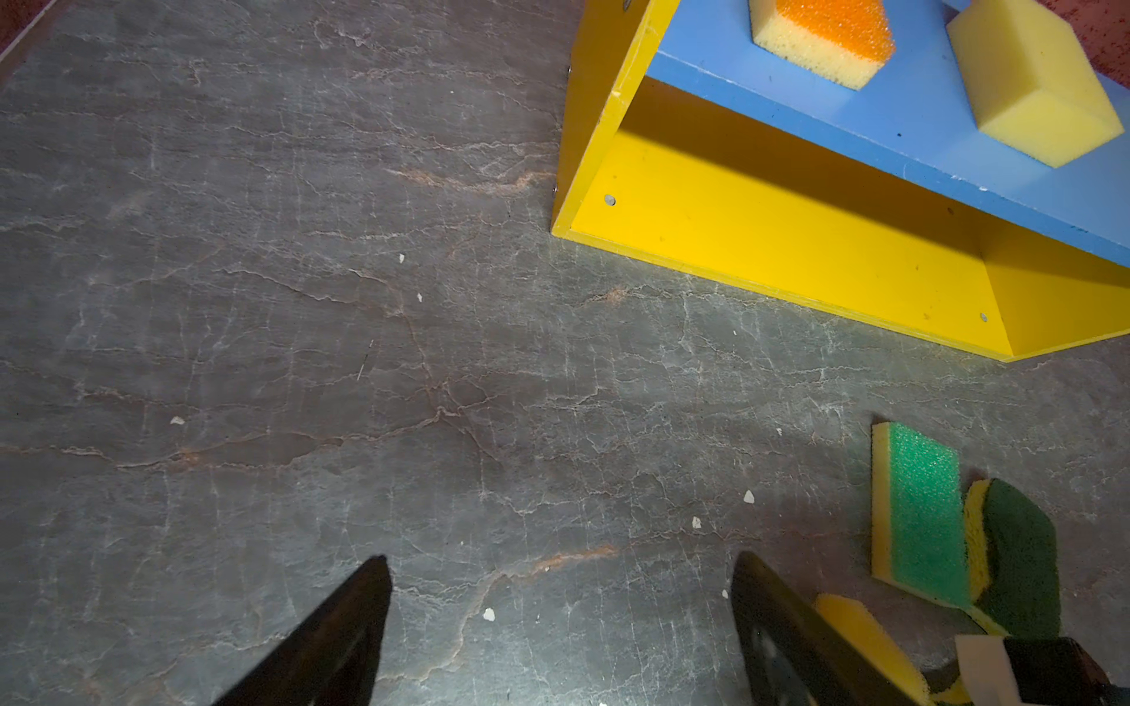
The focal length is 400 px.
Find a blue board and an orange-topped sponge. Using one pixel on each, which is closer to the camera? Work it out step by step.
Blue board: at (904, 126), depth ≈ 22.6 cm
Orange-topped sponge: at (830, 35), depth ≈ 19.9 cm
Comparison: 19.9 < 22.6
Answer: orange-topped sponge
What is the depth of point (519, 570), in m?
0.231
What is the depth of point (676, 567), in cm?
25.8
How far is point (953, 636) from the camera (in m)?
0.302
